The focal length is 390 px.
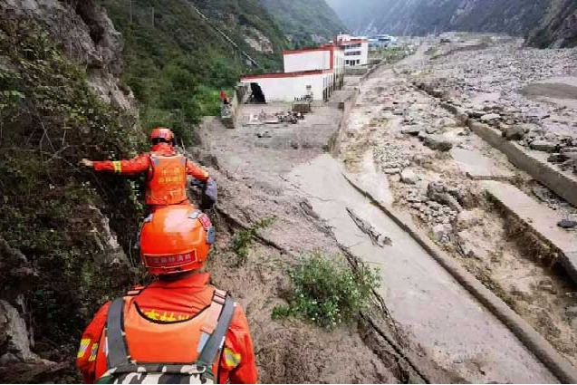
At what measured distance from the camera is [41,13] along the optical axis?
5109mm

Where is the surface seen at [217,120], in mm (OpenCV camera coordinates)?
(-3309, -3352, 18500)

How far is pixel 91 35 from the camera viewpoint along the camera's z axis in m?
7.26

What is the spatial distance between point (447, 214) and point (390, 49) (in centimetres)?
7152

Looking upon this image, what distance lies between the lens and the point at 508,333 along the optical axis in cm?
650

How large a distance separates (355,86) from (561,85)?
55.9 ft

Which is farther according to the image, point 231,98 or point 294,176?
point 231,98

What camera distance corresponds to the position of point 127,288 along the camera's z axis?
3.81 metres

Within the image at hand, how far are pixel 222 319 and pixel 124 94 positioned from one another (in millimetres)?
7060

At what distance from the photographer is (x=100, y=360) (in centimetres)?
170

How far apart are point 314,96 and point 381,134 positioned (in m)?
7.59

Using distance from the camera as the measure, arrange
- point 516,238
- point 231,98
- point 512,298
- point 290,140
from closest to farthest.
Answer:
point 512,298 < point 516,238 < point 290,140 < point 231,98

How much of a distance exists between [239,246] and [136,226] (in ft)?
6.12

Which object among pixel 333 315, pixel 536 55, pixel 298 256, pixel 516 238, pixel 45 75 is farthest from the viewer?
pixel 536 55

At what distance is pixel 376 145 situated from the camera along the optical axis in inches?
665

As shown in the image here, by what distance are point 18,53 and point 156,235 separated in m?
3.12

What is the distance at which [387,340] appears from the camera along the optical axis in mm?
5086

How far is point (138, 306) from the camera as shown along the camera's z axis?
1812 mm

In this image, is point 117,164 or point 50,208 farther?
point 117,164

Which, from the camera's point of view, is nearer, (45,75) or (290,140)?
(45,75)

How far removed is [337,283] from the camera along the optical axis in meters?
4.92

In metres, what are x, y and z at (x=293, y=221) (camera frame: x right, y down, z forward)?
(0.09, 0.58, 7.90)

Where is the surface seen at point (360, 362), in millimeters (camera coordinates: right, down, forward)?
(797, 1896, 4398)
